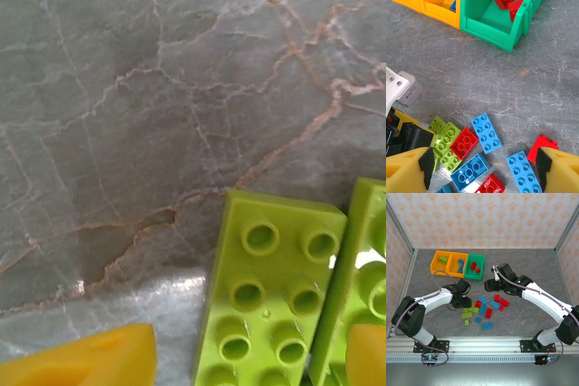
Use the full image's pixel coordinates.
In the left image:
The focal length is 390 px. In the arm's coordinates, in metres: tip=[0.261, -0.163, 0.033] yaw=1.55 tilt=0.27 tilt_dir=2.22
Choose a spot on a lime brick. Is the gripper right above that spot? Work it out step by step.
Lime brick: pixel (269, 306)
Going straight down, the gripper lands at: (242, 317)
Offset right in the image ≈ 0.009 m
Offset up in the image ≈ 0.001 m
Image right, in the arm's axes = (cos(yaw), sin(yaw)) = (cos(1.55), sin(1.55)) = (0.021, 1.000)
Image up, in the arm's axes = (-sin(yaw), cos(yaw)) = (-1.000, 0.021)
Move = offset right × image right + offset up × image up = 0.009 × (0.021, 1.000) + 0.001 × (-1.000, 0.021) = (-0.001, 0.009) m
Target = tip + move = (0.261, -0.163) + (-0.001, 0.009) = (0.260, -0.154) m
Distance to move = √((-0.001)² + 0.009²) = 0.009 m
Lined up (within 0.02 m)? 0.009 < 0.02, so yes
